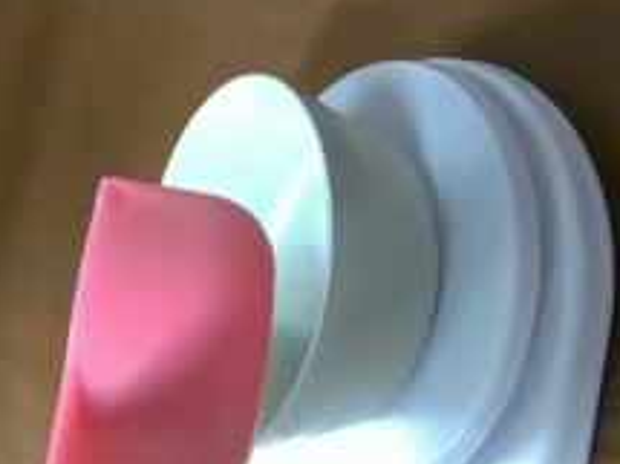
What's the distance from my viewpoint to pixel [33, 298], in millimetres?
~750 millimetres

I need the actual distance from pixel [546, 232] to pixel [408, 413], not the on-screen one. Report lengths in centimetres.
~6.4 centimetres

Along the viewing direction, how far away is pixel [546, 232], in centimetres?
~27.4 centimetres

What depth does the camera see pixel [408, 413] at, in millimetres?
~288 millimetres

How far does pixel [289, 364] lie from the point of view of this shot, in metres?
~0.268 metres

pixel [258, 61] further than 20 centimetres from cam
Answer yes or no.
Yes

